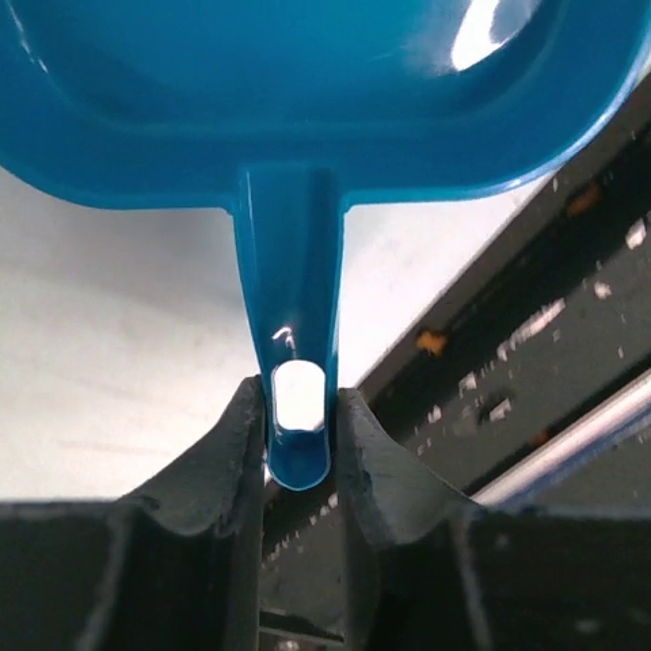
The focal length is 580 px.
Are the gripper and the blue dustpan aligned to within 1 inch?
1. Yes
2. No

2.

